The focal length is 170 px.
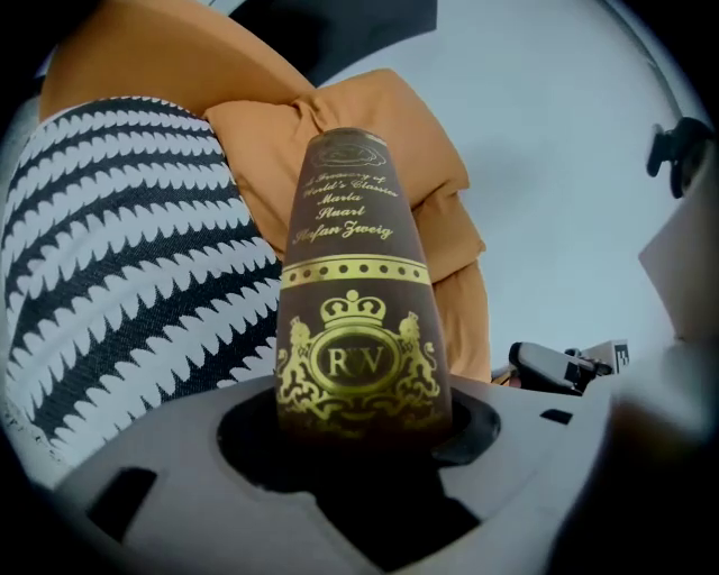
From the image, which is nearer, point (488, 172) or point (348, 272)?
point (348, 272)

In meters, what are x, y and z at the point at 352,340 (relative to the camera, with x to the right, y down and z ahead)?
(-0.003, 0.020, 0.060)

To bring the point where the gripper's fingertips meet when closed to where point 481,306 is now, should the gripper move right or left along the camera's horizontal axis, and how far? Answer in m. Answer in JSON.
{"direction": "right", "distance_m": 0.282}

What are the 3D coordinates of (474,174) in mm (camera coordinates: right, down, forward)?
(334, -328, 386)

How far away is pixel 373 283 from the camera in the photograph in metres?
0.07

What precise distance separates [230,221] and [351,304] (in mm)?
226

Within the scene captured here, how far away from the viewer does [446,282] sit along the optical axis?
36.8 centimetres

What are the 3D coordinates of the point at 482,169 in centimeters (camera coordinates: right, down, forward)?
(35.8, -34.5, 37.2)

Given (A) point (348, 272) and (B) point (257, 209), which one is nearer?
(A) point (348, 272)

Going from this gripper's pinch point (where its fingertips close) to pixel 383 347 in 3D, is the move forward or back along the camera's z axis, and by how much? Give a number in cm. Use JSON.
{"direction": "back", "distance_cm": 5.0}

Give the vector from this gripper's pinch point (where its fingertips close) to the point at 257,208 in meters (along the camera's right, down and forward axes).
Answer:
(-0.163, -0.172, 0.110)

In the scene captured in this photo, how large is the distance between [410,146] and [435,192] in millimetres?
111

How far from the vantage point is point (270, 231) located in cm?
23.5

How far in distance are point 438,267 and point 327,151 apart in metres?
0.33

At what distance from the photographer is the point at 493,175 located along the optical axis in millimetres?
368

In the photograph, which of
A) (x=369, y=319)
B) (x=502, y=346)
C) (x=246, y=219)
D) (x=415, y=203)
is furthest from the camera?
(x=502, y=346)

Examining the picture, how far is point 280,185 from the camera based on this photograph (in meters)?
0.22

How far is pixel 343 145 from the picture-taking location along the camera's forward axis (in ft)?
0.31

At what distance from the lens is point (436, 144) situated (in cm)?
29.2

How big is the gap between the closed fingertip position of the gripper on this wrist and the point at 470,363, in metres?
0.35

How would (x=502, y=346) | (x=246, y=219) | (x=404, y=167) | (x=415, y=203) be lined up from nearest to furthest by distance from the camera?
(x=246, y=219) → (x=404, y=167) → (x=415, y=203) → (x=502, y=346)

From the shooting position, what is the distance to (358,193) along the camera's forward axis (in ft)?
0.27

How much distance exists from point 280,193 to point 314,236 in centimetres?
21.2

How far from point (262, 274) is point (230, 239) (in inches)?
2.40

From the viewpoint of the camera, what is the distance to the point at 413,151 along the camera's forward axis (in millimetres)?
286

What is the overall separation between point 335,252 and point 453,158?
0.43 meters

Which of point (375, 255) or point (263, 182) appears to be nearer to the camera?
point (375, 255)
